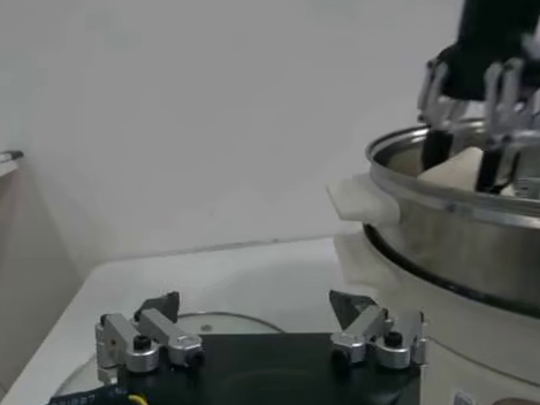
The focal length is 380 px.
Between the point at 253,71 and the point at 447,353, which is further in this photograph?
the point at 253,71

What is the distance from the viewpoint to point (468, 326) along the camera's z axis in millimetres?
272

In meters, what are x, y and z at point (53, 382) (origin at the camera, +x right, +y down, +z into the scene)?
(-0.248, 0.206, 0.405)

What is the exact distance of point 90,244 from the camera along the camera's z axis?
67.7 centimetres

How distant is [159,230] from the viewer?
0.678 metres

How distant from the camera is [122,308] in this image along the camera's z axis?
1.756 ft

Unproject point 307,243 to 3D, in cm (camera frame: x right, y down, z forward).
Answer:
(6.6, 7.3, 68.4)

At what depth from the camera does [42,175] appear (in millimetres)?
627

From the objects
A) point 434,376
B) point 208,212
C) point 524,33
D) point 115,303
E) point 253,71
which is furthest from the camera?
point 208,212

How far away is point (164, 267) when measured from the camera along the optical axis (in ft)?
2.120

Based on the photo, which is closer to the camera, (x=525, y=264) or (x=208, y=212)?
(x=525, y=264)

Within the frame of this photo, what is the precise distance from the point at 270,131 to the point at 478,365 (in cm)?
45.0

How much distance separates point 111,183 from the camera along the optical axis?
642mm

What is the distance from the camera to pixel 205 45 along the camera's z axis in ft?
1.908

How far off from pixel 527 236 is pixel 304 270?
388mm

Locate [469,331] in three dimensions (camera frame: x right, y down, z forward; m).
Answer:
(0.137, 0.090, 0.274)

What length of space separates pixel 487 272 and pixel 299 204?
443mm

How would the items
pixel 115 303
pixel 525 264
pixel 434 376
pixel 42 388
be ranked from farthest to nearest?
pixel 115 303 > pixel 42 388 > pixel 434 376 > pixel 525 264

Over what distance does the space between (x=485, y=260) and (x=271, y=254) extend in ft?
1.412

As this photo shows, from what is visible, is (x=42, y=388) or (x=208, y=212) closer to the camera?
(x=42, y=388)

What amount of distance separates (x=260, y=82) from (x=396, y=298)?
1.348 feet

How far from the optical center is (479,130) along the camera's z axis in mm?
454

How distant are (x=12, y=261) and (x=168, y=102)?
43.3cm
